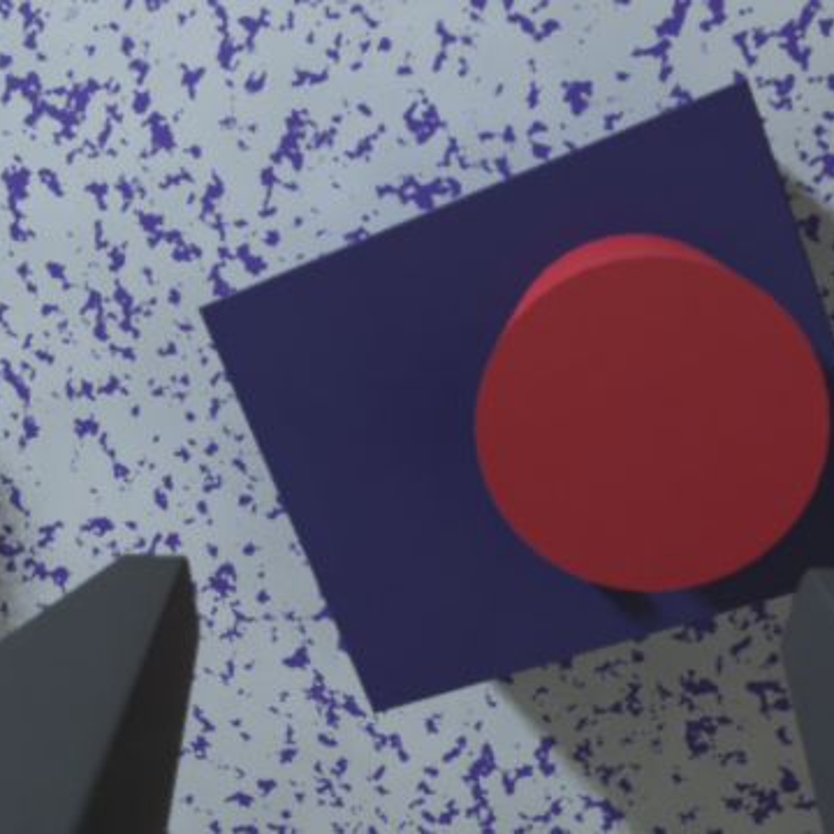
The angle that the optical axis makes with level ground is 74°.
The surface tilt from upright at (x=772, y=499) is 90°.
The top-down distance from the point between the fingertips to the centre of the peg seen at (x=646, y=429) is 2.4 cm.
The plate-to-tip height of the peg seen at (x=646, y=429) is 5.4 cm.
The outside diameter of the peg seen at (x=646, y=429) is 4.7 cm.
